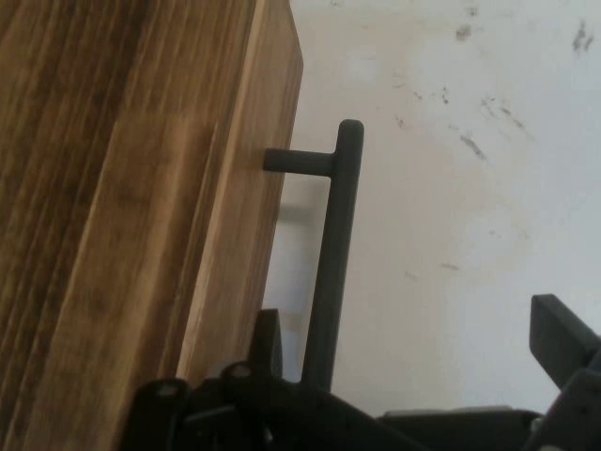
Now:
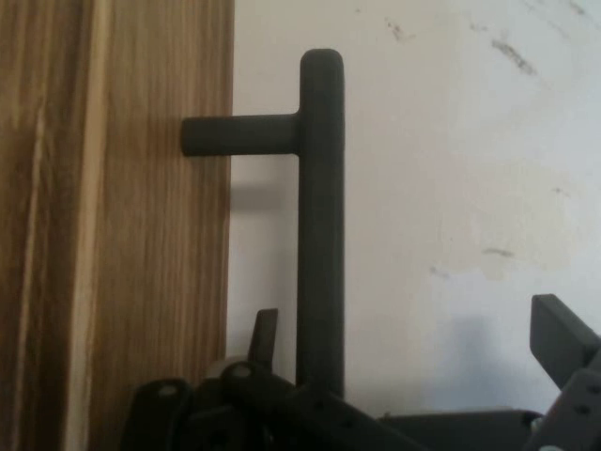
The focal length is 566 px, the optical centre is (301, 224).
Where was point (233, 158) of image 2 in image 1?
[284, 187]
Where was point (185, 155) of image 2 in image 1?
[263, 169]
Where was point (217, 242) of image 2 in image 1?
[269, 234]
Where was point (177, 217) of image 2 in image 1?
[255, 202]
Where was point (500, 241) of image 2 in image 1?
[452, 260]
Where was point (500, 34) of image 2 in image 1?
[467, 132]
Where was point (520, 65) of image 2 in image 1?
[477, 153]
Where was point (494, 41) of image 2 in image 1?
[462, 137]
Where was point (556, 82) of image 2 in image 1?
[499, 166]
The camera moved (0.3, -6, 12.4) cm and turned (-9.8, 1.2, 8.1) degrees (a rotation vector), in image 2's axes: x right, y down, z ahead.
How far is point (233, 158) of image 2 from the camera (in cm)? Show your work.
Same point in image 1: (284, 187)
Lens distortion: small
Corrected for the turn = (284, 187) rotated by (9.8, -1.2, -8.1) degrees = (259, 92)
Disparity in y = 92 − 158 = -66 px
Pixels from centre = 92 − 224 = -132 px
Depth = (focal length × move down − pixels from centre × move ahead) ÷ disparity = (566 × (-6) − (-132) × 12.4) ÷ (-66) = (-3396 − (-1636.8)) ÷ (-66) = -1759.2 ÷ (-66) = 26.7 cm
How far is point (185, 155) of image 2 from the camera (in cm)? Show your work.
Same point in image 1: (263, 169)
Lens distortion: small
Corrected for the turn = (263, 169) rotated by (9.8, -1.2, -8.1) degrees = (235, 76)
Disparity in y = 76 − 155 = -79 px
Pixels from centre = 76 − 224 = -148 px
Depth = (focal length × move down − pixels from centre × move ahead) ÷ disparity = (566 × (-6) − (-148) × 12.4) ÷ (-79) = (-3396 − (-1835.2)) ÷ (-79) = -1560.8 ÷ (-79) = 19.8 cm
